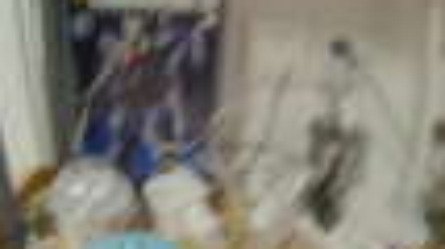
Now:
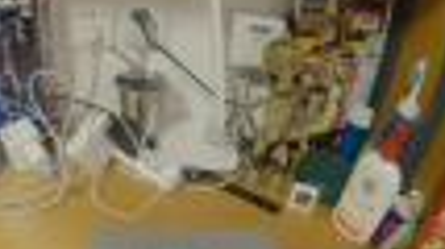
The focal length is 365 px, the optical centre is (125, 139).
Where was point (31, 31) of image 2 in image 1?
[213, 47]
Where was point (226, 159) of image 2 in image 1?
[416, 234]
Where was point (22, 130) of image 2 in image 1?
[184, 186]
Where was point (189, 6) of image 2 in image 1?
[396, 41]
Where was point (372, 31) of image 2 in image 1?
out of view
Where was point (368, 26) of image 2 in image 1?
out of view
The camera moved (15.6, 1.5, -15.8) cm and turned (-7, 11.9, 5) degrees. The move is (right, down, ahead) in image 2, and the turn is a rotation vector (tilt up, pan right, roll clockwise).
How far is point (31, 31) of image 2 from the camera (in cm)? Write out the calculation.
In image 1: (213, 47)
Lens distortion: too large to triangulate
Depth by eye ≈ 54.5 cm
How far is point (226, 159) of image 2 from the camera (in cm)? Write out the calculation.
In image 1: (416, 234)
Lens distortion: too large to triangulate
Depth by eye ≈ 61.5 cm
